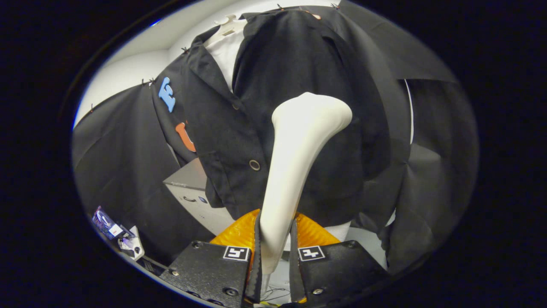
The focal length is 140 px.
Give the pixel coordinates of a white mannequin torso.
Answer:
(224, 51)

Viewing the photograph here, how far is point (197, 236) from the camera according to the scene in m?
1.077

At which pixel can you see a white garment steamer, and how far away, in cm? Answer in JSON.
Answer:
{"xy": [294, 162], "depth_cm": 10.9}

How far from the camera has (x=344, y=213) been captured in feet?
0.732

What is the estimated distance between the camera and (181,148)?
0.982m

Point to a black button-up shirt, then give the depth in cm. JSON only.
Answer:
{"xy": [273, 86], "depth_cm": 19.0}

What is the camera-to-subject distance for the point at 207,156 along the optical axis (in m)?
0.274

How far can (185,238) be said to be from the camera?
96.7cm

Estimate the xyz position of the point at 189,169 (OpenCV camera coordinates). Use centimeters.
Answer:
(-45.8, 8.2, 61.2)

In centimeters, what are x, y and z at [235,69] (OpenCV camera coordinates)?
(-7.4, -17.4, 18.8)

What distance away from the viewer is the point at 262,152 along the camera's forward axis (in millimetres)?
223

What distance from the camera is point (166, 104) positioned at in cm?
80.5

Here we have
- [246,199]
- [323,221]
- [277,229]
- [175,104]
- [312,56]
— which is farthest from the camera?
[175,104]

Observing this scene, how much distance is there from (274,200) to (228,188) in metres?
0.212

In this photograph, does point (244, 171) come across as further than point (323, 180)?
Yes

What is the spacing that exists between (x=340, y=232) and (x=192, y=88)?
507 mm

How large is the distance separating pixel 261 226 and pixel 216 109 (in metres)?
0.231

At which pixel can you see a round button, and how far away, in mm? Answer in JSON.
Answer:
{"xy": [254, 165], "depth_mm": 236}

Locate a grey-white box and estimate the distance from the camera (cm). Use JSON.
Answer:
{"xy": [192, 192], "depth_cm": 45.2}

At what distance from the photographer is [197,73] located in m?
0.196

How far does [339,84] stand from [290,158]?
0.532ft

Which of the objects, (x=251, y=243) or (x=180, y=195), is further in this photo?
(x=180, y=195)
